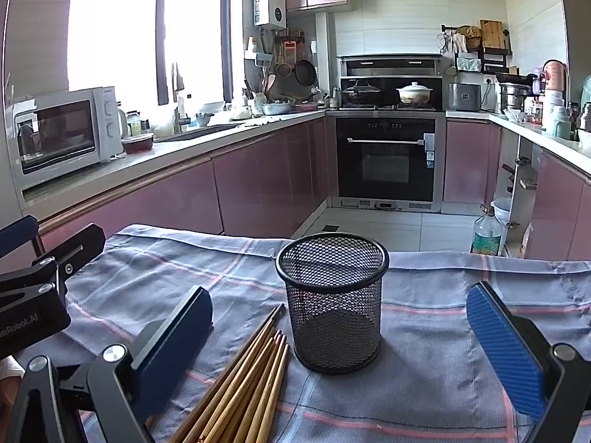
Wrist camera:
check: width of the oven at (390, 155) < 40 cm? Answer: no
